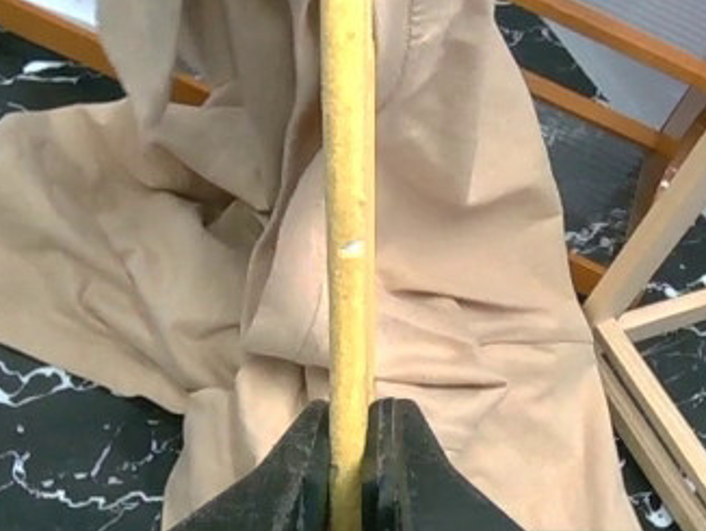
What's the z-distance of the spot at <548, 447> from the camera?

0.442 meters

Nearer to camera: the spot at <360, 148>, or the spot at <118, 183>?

the spot at <360, 148>

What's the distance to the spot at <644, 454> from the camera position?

0.467 meters

